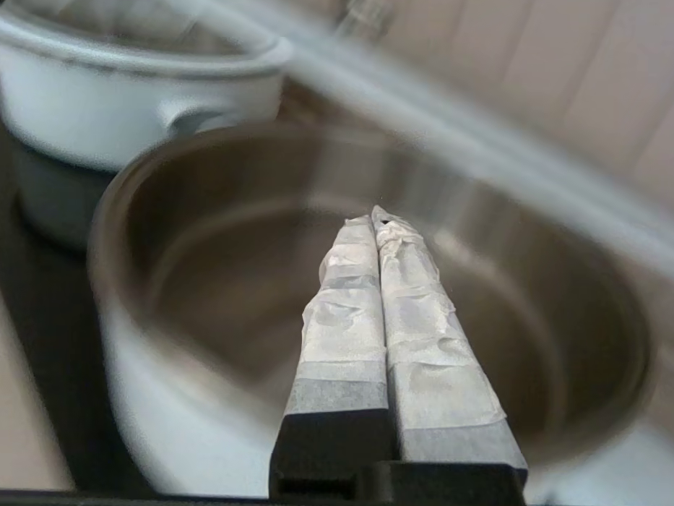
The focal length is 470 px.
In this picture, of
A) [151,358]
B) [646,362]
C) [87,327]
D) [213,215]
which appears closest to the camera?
[151,358]

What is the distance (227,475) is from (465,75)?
0.466 m

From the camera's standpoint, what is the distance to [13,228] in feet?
1.251

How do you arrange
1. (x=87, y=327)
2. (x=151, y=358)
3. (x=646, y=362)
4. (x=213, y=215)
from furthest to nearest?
(x=213, y=215) > (x=87, y=327) > (x=646, y=362) > (x=151, y=358)

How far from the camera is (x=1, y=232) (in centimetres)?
37.4

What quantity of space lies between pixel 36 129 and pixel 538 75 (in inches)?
19.85

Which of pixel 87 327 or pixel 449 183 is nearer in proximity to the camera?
pixel 87 327

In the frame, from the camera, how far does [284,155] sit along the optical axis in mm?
400

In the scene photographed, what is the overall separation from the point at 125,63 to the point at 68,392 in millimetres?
290

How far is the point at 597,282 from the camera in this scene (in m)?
0.289

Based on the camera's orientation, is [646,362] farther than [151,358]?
Yes

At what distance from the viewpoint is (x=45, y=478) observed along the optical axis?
228 millimetres

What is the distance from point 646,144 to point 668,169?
27mm

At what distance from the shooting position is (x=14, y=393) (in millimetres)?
262

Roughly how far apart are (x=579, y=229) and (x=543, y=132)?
0.164m

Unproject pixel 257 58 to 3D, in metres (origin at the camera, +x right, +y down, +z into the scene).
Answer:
(-0.085, -0.207, 0.493)

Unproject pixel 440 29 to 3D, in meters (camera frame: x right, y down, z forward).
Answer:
(0.116, -0.251, 0.519)

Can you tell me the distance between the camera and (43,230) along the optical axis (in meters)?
0.385

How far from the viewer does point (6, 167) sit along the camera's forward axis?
1.498 ft

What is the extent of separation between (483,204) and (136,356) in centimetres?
29.4

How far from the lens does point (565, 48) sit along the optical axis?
1.385 ft

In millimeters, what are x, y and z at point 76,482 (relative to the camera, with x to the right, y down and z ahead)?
(-129, 114, 228)

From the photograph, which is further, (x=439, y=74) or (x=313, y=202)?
(x=439, y=74)
